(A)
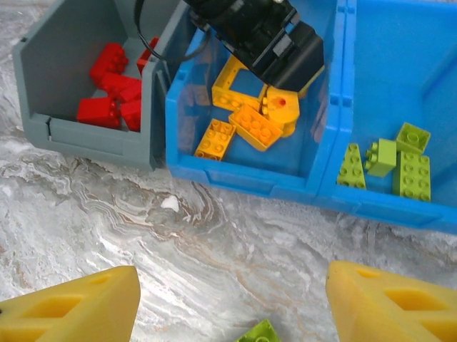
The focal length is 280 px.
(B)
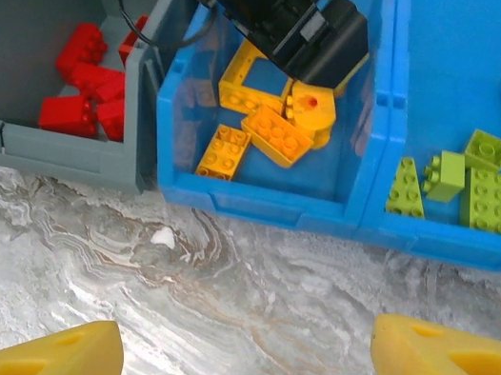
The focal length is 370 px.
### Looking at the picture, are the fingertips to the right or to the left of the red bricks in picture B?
right

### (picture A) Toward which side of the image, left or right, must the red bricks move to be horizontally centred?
right

